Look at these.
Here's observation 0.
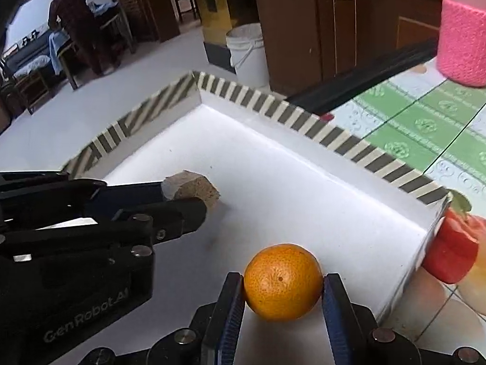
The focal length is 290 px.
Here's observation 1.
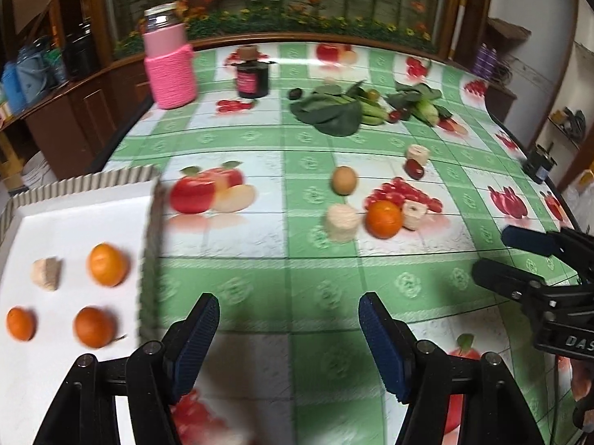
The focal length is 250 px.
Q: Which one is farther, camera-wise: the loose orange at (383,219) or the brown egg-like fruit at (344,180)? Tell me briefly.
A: Probably the brown egg-like fruit.
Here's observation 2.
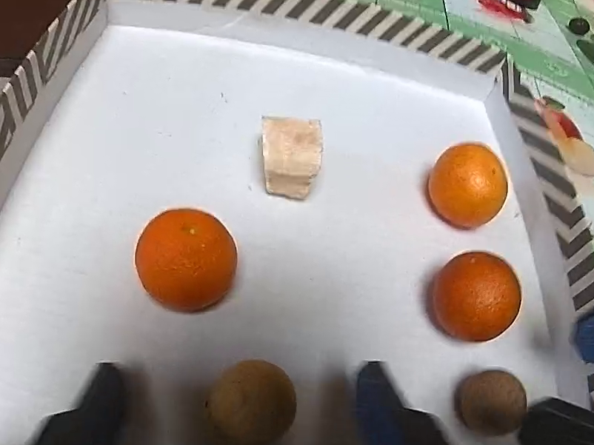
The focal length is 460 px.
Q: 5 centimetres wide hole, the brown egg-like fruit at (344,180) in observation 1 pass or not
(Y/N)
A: Y
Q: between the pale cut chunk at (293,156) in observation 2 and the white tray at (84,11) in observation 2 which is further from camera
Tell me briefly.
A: That would be the white tray.
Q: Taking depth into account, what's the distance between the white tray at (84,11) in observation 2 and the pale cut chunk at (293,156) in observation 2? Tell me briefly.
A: I'd say 12.4 centimetres.
